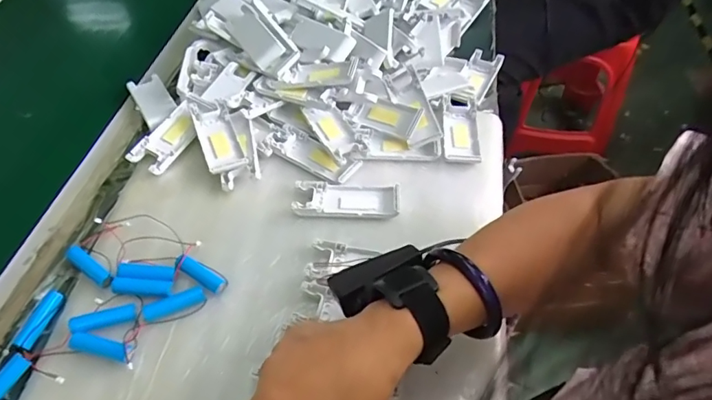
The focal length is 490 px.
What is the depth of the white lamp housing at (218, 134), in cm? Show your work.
Endpoints: (194, 103), (220, 174)
Real size: about 8.1 cm
Size in pixels = sqrt((220 - 194)^2 + (174 - 103)^2) = 76 px
Depth = focal length * real size / size in pixels = 490 * 8.1 / 76 = 52.2 cm
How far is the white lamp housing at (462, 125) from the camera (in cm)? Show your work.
Endpoints: (458, 101), (458, 162)
Real size: about 6.9 cm
Size in pixels = 162 - 101 = 61 px
Depth = focal length * real size / size in pixels = 490 * 6.9 / 61 = 55.4 cm
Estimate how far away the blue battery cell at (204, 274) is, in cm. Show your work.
Endpoints: (177, 257), (224, 288)
Real size: about 5.0 cm
Size in pixels = sqrt((224 - 177)^2 + (288 - 257)^2) = 56 px
Depth = focal length * real size / size in pixels = 490 * 5.0 / 56 = 43.8 cm
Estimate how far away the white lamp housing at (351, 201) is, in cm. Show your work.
Endpoints: (292, 202), (398, 205)
Real size: about 10.5 cm
Size in pixels = sqrt((398 - 292)^2 + (205 - 202)^2) = 106 px
Depth = focal length * real size / size in pixels = 490 * 10.5 / 106 = 48.5 cm
